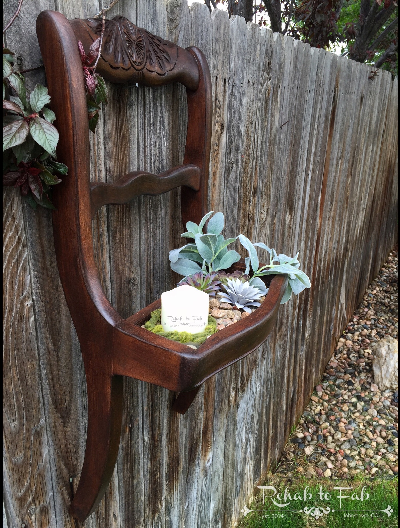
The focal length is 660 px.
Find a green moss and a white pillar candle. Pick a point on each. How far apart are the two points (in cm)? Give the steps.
Green moss: at (180, 335), depth ~ 107.2 cm
White pillar candle: at (184, 309), depth ~ 107.7 cm
Gap in the image plane ~ 4.1 cm
Depth gap = 107.7 - 107.2 = 0.5 cm
Distance = sqrt(gap in the image plane**2 + depth gap**2) = sqrt(4.1**2 + 0.5**2) = 4.1 cm
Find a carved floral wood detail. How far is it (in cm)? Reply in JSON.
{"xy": [132, 46], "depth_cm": 108.8}
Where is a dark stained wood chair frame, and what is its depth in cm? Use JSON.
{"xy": [81, 206], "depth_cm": 101.4}
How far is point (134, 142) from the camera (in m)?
1.236
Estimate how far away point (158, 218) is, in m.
1.355
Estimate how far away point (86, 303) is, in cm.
103.9
